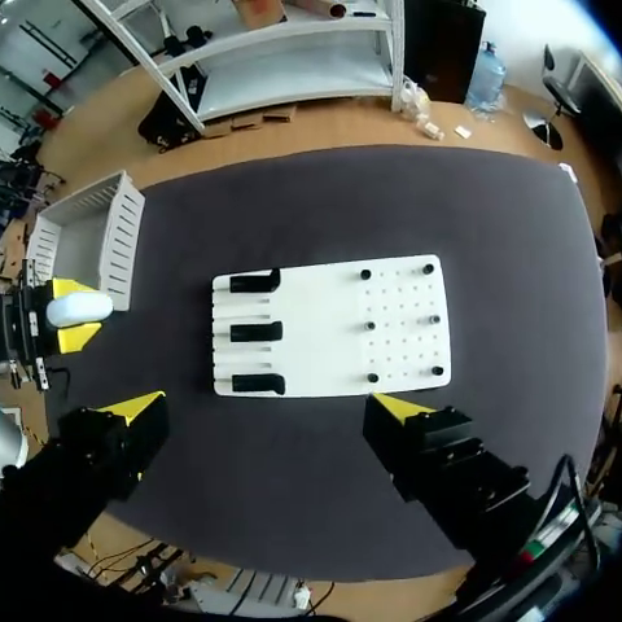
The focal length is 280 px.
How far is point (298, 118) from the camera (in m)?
1.242
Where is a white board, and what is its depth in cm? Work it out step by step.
Location: (325, 355)
Opposite edges: (323, 265), (335, 396)
Span in pixels = √((335 - 323)² + (396 - 265)²) = 132 px
Physical span ≈ 15.7 cm
Depth = focal length × physical span / span in pixels = 280 × 15.7 / 132 = 33.3 cm
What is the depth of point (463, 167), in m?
0.300
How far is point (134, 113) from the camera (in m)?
1.691
